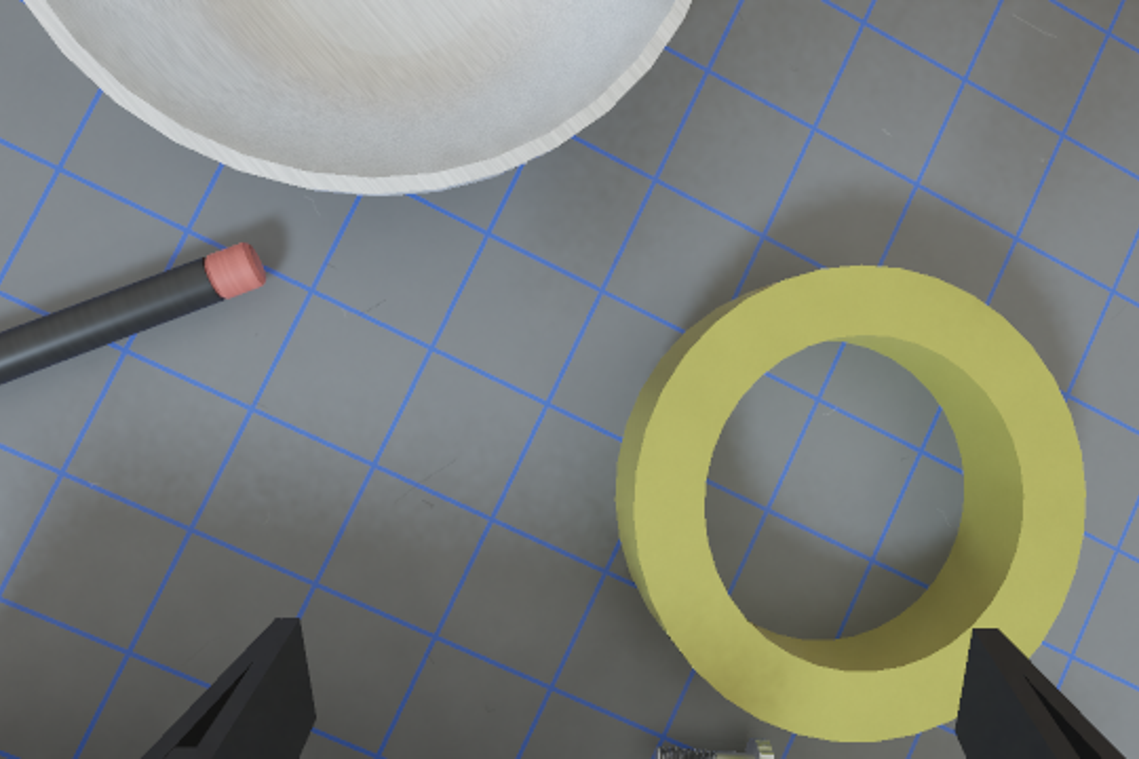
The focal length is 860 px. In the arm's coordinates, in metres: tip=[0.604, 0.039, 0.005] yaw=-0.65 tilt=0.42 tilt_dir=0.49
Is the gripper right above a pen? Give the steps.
Pen: at (83, 327)
Going straight down, the gripper lands at: (561, 551)
Error right in the picture ~ -0.104 m
Error up in the picture ~ 0.053 m
Picture right, in the arm's axes = (cos(yaw), sin(yaw)) = (cos(-0.65), sin(-0.65)) = (0.796, -0.605)
Picture up, in the arm's axes = (-sin(yaw), cos(yaw)) = (0.605, 0.796)
Move = error right * picture right + error up * picture up = -0.104 * (0.796, -0.605) + 0.053 * (0.605, 0.796) = (-0.051, 0.105) m
New position = tip + move = (0.604, 0.039) + (-0.051, 0.105) = (0.553, 0.144) m
Length of the move = sqrt((-0.051)**2 + 0.105**2) = 0.117 m
Lined up (within 0.02 m)? 0.117 >= 0.02, so no
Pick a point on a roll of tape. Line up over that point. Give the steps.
Roll of tape: at (988, 555)
Going straight down, the gripper lands at: (561, 551)
Error right in the picture ~ 0.102 m
Error up in the picture ~ 0.000 m
Picture right, in the arm's axes = (cos(yaw), sin(yaw)) = (cos(-0.65), sin(-0.65)) = (0.796, -0.605)
Picture up, in the arm's axes = (-sin(yaw), cos(yaw)) = (0.605, 0.796)
Move = error right * picture right + error up * picture up = 0.102 * (0.796, -0.605) + 0.000 * (0.605, 0.796) = (0.081, -0.062) m
New position = tip + move = (0.604, 0.039) + (0.081, -0.062) = (0.685, -0.023) m
Length of the move = sqrt(0.081**2 + (-0.062)**2) = 0.102 m
Lined up already (within 0.02 m)? 0.102 >= 0.02, so no
